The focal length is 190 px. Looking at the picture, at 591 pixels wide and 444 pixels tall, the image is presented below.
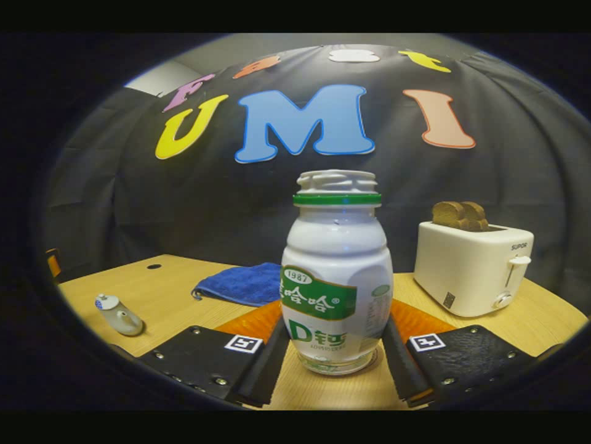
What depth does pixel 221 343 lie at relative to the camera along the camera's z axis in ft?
0.210

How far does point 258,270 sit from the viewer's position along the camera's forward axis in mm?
426

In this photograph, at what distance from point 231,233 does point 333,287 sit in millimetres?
468

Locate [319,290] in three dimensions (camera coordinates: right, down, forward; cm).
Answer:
(1.0, 3.3, 7.6)

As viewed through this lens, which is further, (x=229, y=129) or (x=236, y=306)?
(x=229, y=129)

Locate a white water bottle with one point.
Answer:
(335, 277)

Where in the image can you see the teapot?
(118, 316)

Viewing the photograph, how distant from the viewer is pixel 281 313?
11.4cm

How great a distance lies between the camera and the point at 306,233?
0.272ft

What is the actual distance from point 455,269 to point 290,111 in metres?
0.501

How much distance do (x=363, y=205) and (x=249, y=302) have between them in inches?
11.90

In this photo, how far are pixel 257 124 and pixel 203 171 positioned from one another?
0.219 metres

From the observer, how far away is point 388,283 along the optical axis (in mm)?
81

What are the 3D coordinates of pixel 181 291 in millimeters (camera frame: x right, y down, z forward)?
(-284, 176, 348)

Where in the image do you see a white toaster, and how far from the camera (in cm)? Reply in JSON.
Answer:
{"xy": [473, 268], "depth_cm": 14.8}

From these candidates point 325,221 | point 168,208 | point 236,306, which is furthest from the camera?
point 168,208

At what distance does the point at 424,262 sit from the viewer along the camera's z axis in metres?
0.297

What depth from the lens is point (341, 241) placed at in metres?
0.076

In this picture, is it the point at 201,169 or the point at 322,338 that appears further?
the point at 201,169

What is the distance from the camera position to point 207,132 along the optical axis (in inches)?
17.71
